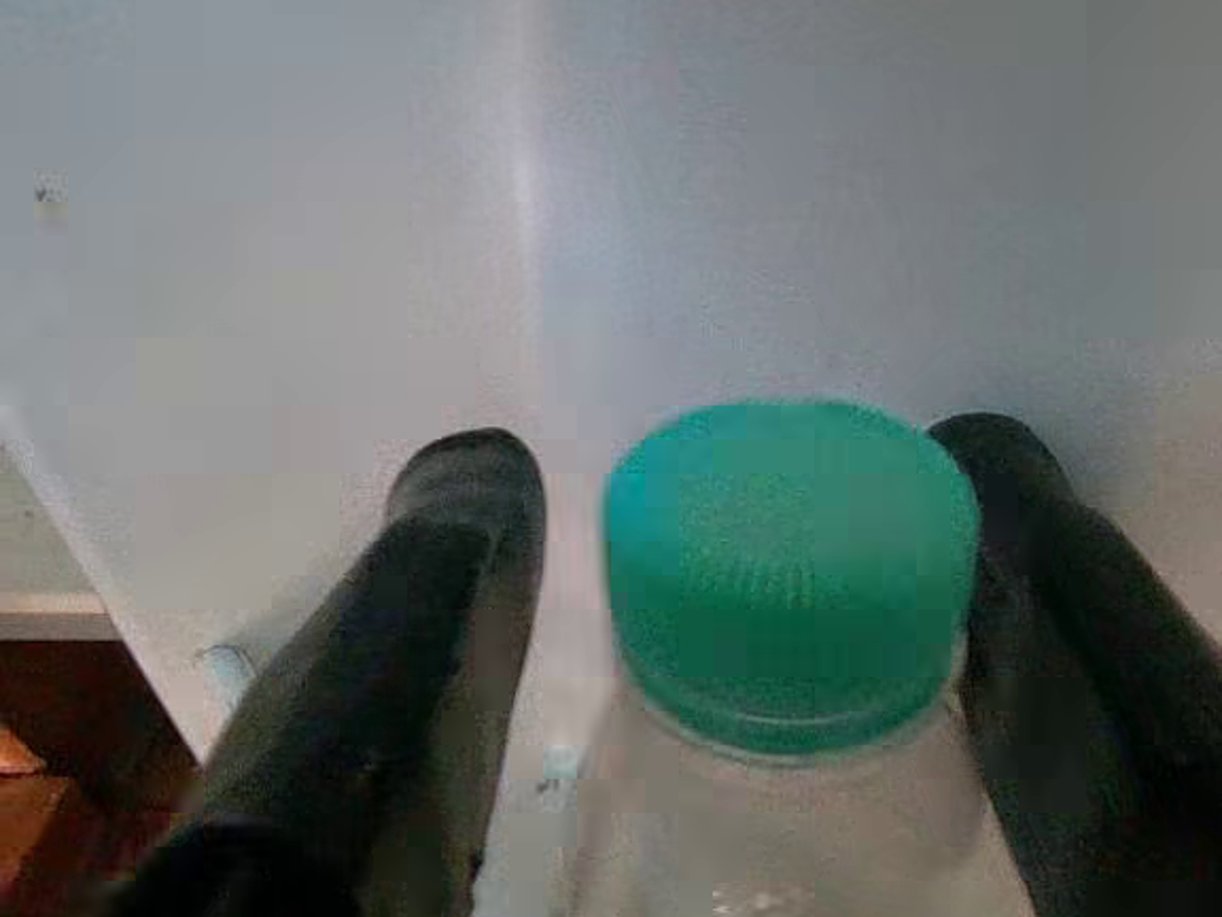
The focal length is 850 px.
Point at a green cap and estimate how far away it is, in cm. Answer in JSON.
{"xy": [790, 569], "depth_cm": 6.7}
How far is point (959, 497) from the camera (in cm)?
7.5
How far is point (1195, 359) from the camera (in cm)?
9.3
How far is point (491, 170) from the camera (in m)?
0.10
